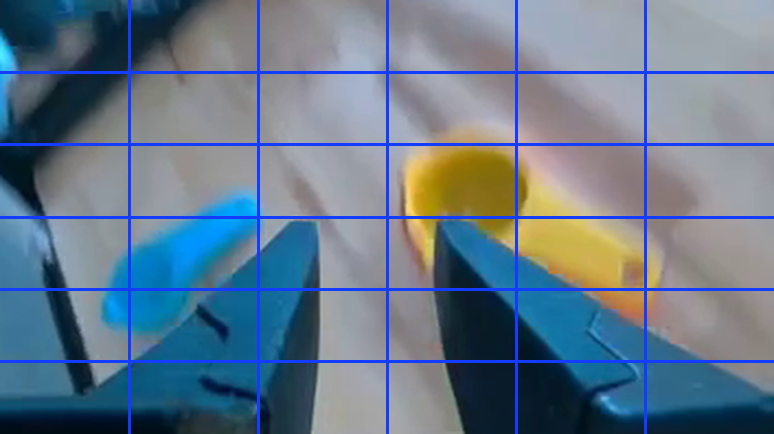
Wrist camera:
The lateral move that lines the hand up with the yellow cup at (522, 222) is 9.4 cm right.
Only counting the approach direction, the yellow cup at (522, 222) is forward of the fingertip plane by 22.5 cm.
